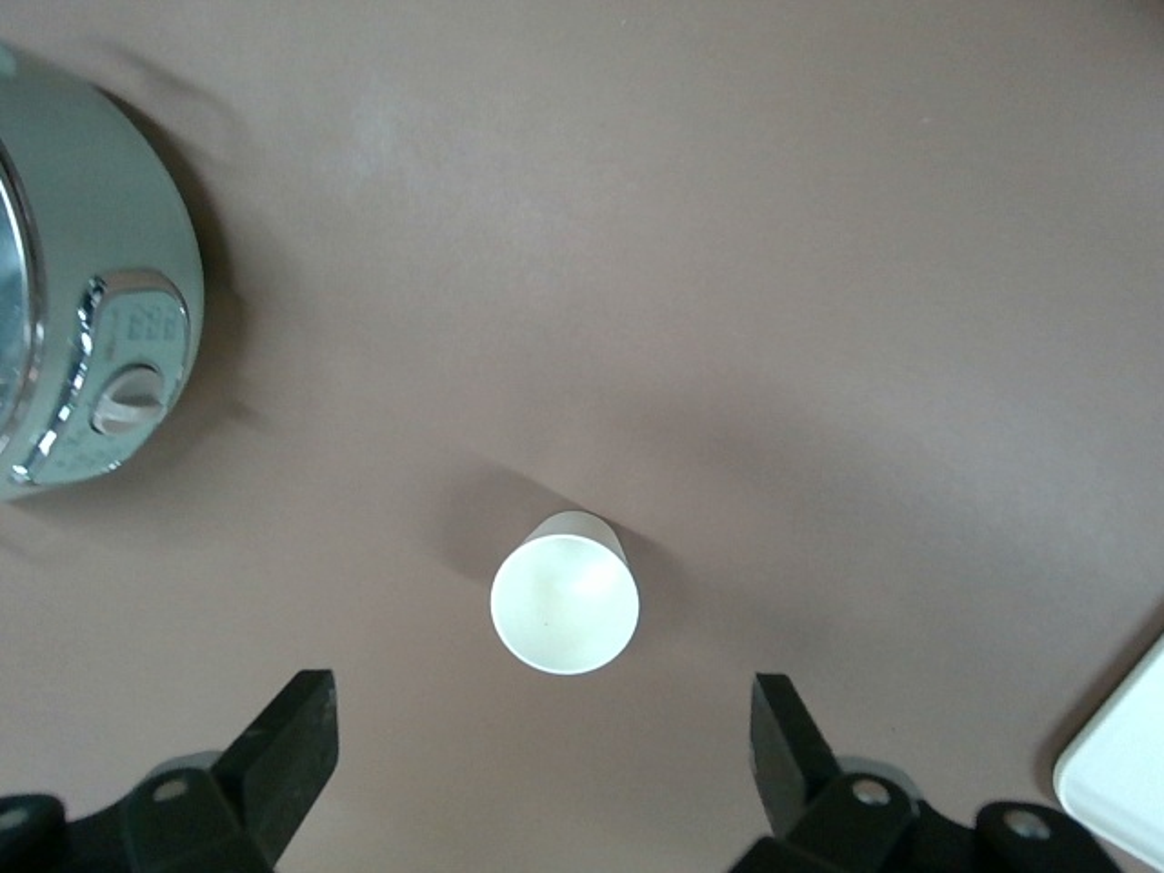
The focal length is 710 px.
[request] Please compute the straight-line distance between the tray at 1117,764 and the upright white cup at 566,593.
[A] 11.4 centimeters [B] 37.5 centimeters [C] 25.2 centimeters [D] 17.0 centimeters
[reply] B
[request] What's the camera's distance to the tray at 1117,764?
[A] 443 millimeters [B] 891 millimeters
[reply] A
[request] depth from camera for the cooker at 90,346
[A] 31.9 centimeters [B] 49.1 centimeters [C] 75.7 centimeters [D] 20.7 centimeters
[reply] A
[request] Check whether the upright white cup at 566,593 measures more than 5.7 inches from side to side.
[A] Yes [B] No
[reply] B
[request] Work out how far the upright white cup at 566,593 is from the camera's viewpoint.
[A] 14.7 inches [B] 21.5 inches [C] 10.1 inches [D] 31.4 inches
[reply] A
